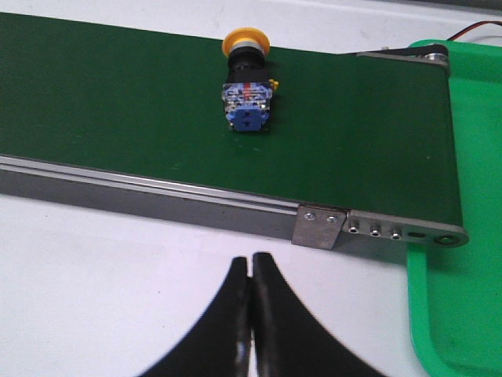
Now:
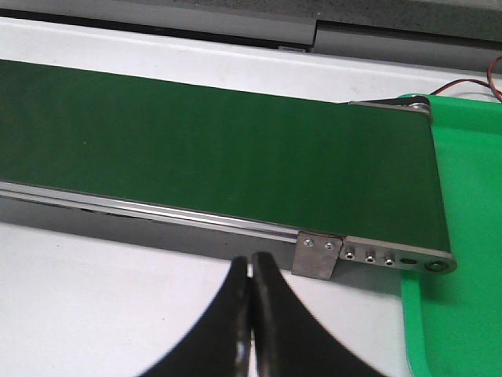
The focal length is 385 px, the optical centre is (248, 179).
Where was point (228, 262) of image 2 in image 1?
[225, 232]
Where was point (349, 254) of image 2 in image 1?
[353, 228]
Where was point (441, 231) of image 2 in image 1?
[454, 202]
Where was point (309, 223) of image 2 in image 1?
[310, 195]
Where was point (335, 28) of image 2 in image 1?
out of view
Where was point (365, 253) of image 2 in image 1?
[369, 227]
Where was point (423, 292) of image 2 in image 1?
[429, 263]
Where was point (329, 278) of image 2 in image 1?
[331, 248]
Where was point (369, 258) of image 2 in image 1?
[374, 232]
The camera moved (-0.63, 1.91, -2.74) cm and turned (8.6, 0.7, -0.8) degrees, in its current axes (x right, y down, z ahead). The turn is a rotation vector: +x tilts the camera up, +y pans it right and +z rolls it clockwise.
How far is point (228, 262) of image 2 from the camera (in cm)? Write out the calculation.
In image 1: (225, 232)
Lens distortion: small
Corrected for the turn = (225, 232) rotated by (-8.6, -0.7, 0.8) degrees = (218, 292)
Disparity in y = 292 - 262 = 30 px
Pixels from centre = 292 - 179 = 113 px
Depth = (focal length * move down - pixels from centre * move ahead) / disparity = (385 * 1.91 - 113 * (-2.74)) / 30 = (735.35 - (-309.62)) / 30 = 1044.97 / 30 = 34.8 cm
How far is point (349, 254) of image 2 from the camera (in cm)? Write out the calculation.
In image 1: (353, 228)
Lens distortion: small
Corrected for the turn = (353, 228) rotated by (-8.6, -0.7, 0.8) degrees = (350, 290)
Disparity in y = 290 - 254 = 36 px
Pixels from centre = 290 - 179 = 111 px
Depth = (focal length * move down - pixels from centre * move ahead) / disparity = (385 * 1.91 - 111 * (-2.74)) / 36 = (735.35 - (-304.14)) / 36 = 1039.49 / 36 = 28.9 cm
